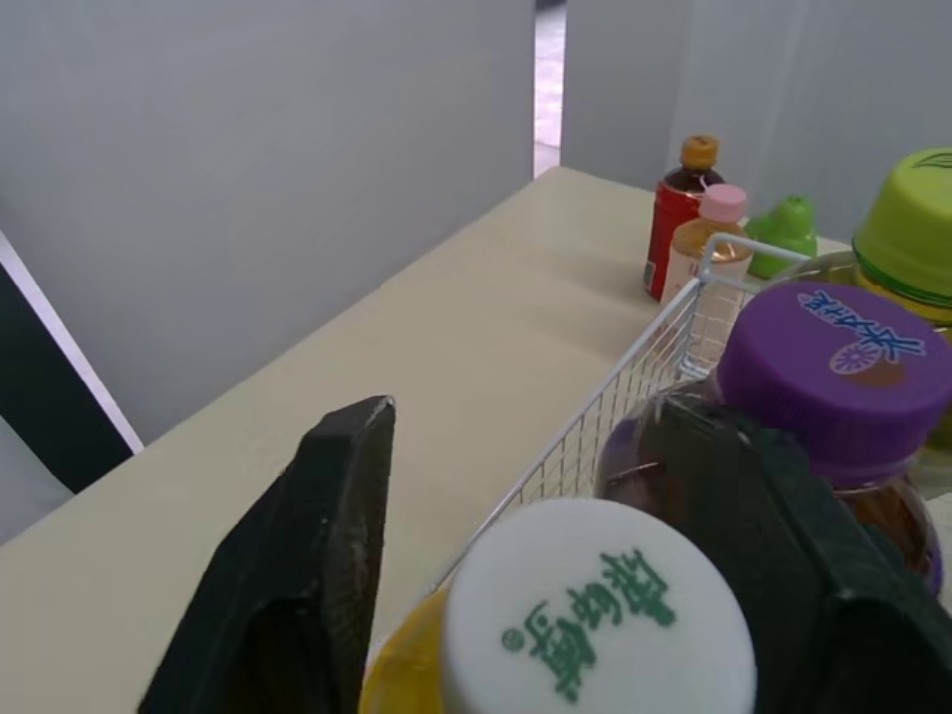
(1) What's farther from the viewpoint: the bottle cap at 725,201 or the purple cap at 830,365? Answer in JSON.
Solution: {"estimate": "bottle cap"}
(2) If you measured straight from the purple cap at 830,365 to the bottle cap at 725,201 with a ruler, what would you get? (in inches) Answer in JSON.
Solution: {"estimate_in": 14.4}
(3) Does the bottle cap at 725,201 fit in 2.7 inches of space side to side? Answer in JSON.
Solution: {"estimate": true}
